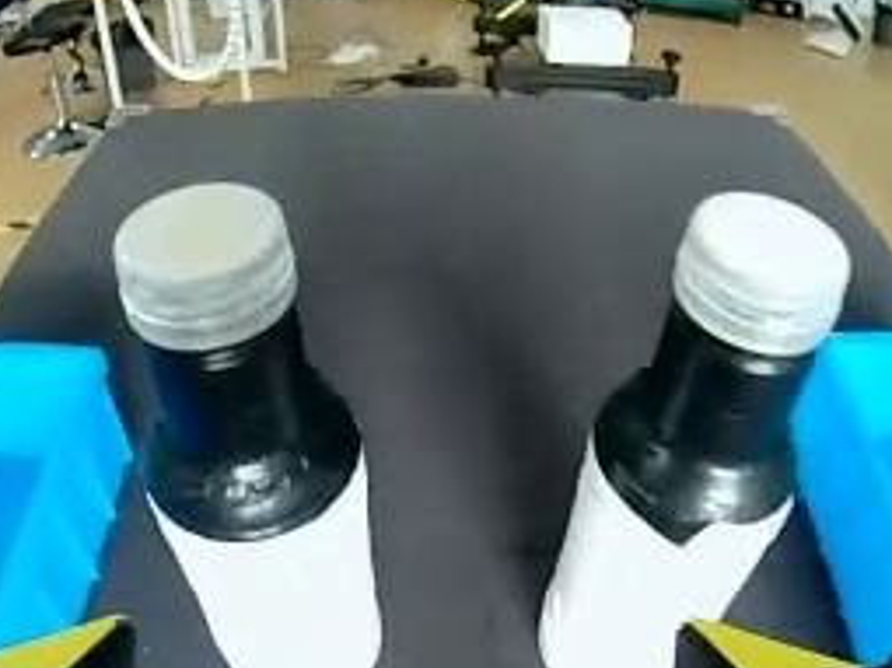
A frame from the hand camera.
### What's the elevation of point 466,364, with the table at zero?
Its height is 0.000 m.

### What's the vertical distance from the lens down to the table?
It's 0.282 m up.

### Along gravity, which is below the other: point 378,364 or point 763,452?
It's point 378,364.

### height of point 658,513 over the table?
It's 0.126 m up.

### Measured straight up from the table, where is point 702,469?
It's 0.140 m up.

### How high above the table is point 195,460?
Its height is 0.141 m.

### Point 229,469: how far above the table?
It's 0.140 m up.

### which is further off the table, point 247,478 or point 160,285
It's point 160,285.

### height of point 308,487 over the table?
Its height is 0.130 m.

